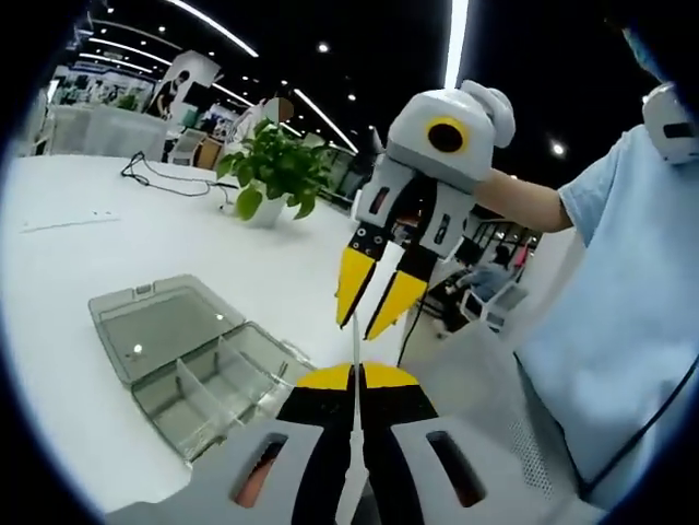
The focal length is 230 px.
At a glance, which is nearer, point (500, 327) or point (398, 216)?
point (398, 216)

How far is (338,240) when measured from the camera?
978mm

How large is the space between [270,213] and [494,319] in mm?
2094

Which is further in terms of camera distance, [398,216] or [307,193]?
[307,193]

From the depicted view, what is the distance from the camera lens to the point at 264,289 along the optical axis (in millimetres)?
379

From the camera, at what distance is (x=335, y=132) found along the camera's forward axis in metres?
5.038

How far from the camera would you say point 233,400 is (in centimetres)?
16.9

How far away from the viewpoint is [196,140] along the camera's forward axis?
2.004m

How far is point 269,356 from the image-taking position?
22.3 cm

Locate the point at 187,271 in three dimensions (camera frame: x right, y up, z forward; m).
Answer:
(-0.266, -0.017, 0.294)

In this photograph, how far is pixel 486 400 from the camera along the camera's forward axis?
199 millimetres

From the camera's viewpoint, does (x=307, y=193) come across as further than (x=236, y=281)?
Yes

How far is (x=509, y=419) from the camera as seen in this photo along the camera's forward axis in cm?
15.4

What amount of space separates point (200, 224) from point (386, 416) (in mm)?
556

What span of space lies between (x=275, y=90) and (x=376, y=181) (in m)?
5.701

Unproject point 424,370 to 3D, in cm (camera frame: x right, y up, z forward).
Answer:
(10.6, -16.7, 31.5)

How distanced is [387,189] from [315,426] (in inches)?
5.92

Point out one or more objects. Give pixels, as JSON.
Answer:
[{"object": "thin clear divider", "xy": [355, 350]}]
